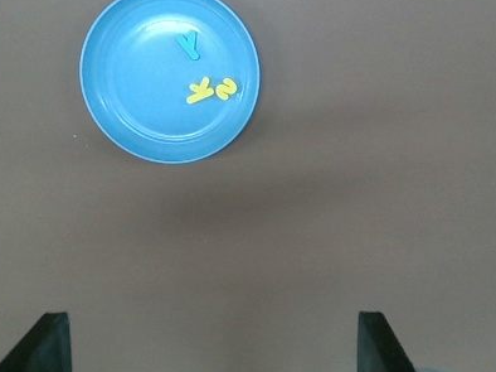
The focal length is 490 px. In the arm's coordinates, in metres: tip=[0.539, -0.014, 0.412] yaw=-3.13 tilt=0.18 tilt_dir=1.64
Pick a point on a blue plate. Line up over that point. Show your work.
Blue plate: pixel (169, 57)
Where the gripper would land: (233, 97)
Gap right in the picture ≈ -0.071 m
Gap up in the picture ≈ 0.048 m
Picture right, in the arm's axes = (cos(yaw), sin(yaw)) = (cos(-3.13), sin(-3.13)) = (-1.000, -0.012)
Picture up, in the arm's axes = (-sin(yaw), cos(yaw)) = (0.012, -1.000)
Move = gap right × picture right + gap up × picture up = -0.071 × (-1.000, -0.012) + 0.048 × (0.012, -1.000) = (0.072, -0.047) m
Target = tip + move = (0.539, -0.014) + (0.072, -0.047) = (0.611, -0.061) m
Distance to move = √(0.072² + (-0.047)²) = 0.086 m
Lined up already (within 0.02 m)? 0.086 ≥ 0.02, so no
